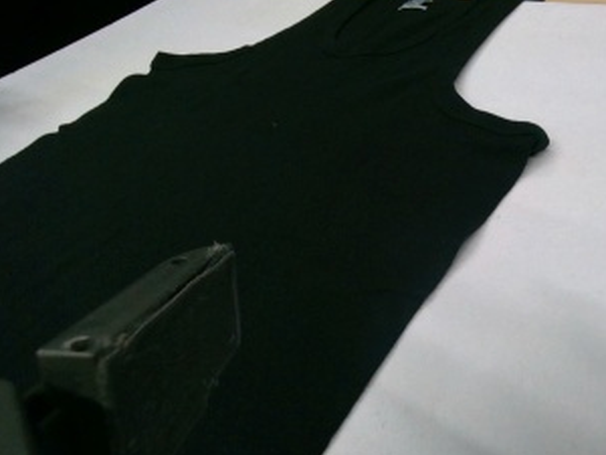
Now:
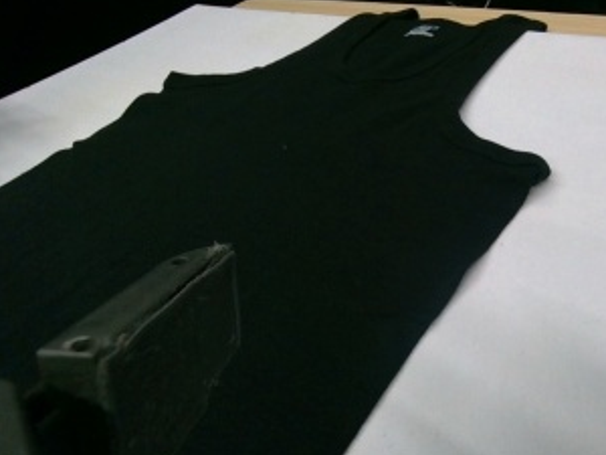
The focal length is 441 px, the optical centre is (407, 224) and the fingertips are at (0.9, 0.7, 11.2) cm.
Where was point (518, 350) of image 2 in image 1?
[515, 324]
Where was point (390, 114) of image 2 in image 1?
[383, 88]
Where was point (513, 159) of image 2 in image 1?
[510, 129]
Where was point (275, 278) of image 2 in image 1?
[266, 257]
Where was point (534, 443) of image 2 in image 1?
[530, 422]
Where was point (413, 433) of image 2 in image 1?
[407, 410]
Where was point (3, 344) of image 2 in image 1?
out of view
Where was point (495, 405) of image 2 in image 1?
[492, 381]
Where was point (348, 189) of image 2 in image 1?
[340, 164]
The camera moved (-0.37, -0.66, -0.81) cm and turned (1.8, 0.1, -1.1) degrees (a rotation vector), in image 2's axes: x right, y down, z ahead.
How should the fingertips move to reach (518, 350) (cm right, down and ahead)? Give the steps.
In image 1: (515, 324)
Lens distortion: small, but the parallax is too slight for a reliable depth
Estimated depth ≈ 17.8 cm
Right of the camera = (x − centre x) × depth / focal length = (518 − 407) × 17.8 / 441 = 4.5 cm
Down from the camera = (y − centre y) × depth / focal length = (350 − 224) × 17.8 / 441 = 5.1 cm
Offset = (right, down, depth) − fingertips = (4.5, 5.1, 17.8) − (0.9, 0.7, 11.2) = (3.6, 4.4, 6.6) cm
Between the fingers? no
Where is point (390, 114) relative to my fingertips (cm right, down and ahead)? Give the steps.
In image 1: (383, 88)
Lens distortion: small, but the parallax is too slight for a reliable depth
Estimated depth ≈ 32.4 cm
Right of the camera = (x − centre x) × depth / focal length = (390 − 407) × 32.4 / 441 = -1.2 cm
Down from the camera = (y − centre y) × depth / focal length = (114 − 224) × 32.4 / 441 = -8.1 cm
Offset = (right, down, depth) − fingertips = (-1.2, -8.1, 32.4) − (0.9, 0.7, 11.2) = (-2.1, -8.8, 21.2) cm
Between the fingers? no
